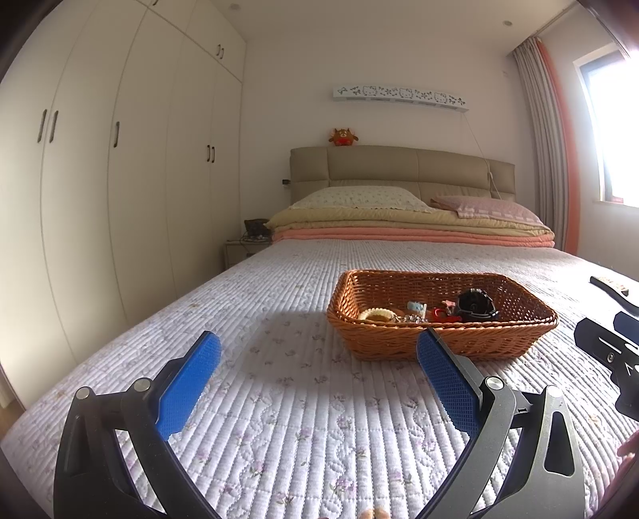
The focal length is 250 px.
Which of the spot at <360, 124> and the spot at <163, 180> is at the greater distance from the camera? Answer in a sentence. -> The spot at <360, 124> is farther.
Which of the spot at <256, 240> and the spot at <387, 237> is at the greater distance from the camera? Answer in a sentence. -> The spot at <256, 240> is farther.
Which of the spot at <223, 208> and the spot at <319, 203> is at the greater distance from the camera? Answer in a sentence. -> The spot at <223, 208> is farther.
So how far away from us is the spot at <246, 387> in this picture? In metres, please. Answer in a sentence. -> Its depth is about 0.22 metres.
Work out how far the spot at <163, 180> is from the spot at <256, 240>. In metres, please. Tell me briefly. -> Approximately 0.81 metres.
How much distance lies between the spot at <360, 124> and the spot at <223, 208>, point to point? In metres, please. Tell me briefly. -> roughly 1.27 metres
